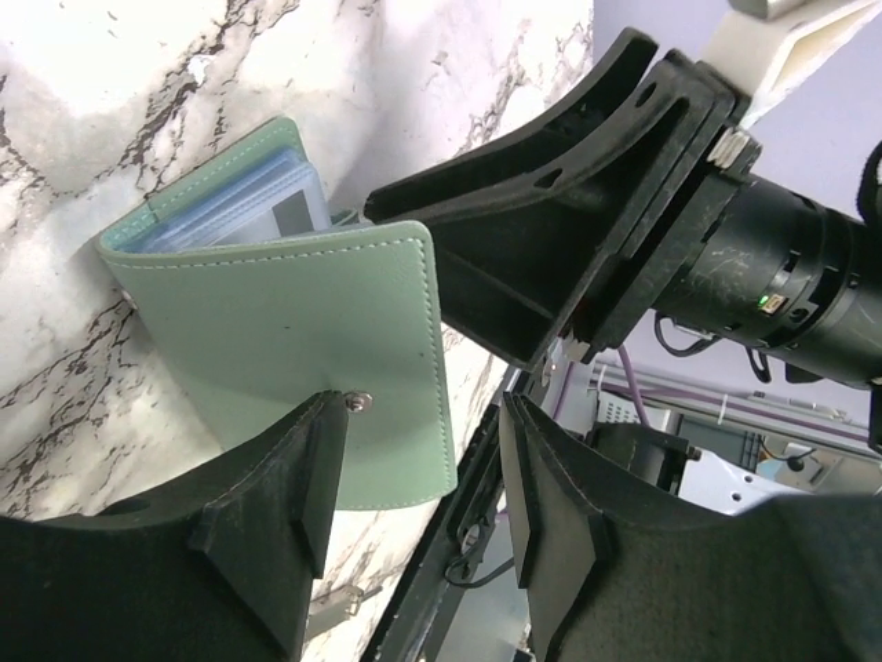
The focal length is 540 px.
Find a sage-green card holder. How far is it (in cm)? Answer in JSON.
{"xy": [265, 324], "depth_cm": 13.5}
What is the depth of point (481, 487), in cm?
43.9
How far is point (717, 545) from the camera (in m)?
0.041
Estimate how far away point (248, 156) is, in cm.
16.7
